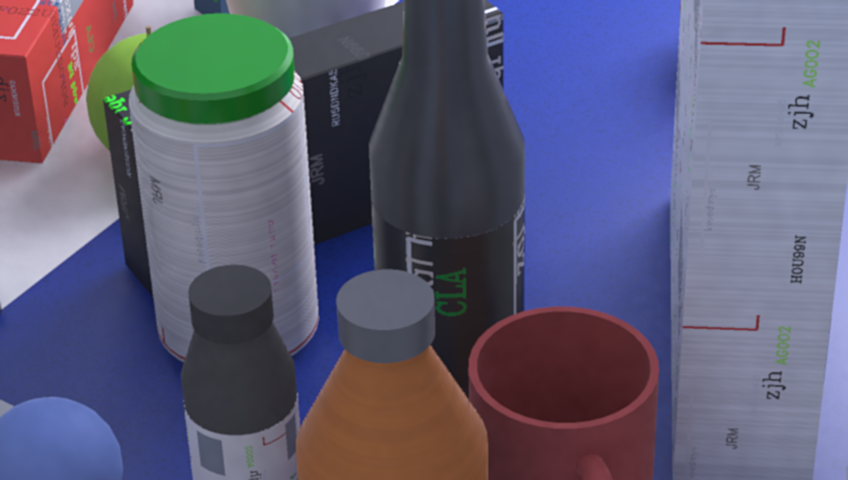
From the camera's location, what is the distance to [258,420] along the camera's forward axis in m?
0.77

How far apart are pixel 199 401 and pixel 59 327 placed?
7.74 inches

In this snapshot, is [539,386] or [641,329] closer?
[539,386]

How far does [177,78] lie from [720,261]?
22.7 centimetres

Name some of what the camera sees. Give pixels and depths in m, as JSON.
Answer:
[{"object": "bottle", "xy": [238, 381], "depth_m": 0.762}]

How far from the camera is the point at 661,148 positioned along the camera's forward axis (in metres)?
1.05

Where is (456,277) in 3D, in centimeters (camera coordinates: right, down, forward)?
(1.3, 1.4, 81.2)

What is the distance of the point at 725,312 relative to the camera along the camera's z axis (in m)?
0.80

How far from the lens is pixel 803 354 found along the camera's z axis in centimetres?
80.7

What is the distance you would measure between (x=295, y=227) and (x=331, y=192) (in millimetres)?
97

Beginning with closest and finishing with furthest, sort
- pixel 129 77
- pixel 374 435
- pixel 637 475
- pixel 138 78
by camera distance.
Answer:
1. pixel 374 435
2. pixel 637 475
3. pixel 138 78
4. pixel 129 77

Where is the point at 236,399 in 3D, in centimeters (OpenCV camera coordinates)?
(-6.8, 5.8, 76.4)

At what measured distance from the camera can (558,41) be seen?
1134mm

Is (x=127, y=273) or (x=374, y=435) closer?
(x=374, y=435)

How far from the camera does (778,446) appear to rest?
83.6 centimetres

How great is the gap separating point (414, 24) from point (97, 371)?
0.25m

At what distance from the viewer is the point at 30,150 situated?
104.8 cm

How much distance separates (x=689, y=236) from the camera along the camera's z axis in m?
0.78
